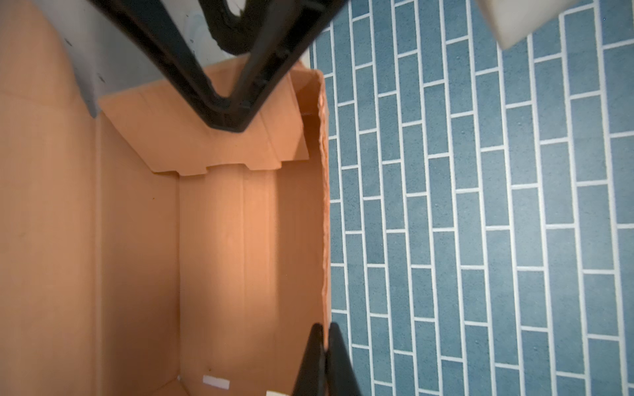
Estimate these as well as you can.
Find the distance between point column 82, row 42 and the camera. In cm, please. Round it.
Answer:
12 cm
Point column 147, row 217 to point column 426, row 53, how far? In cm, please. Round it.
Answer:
49 cm
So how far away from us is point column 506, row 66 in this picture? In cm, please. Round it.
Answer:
37 cm
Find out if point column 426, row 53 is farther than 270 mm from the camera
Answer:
yes
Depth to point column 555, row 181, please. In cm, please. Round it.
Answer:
35 cm
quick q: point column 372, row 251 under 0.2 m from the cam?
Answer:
no
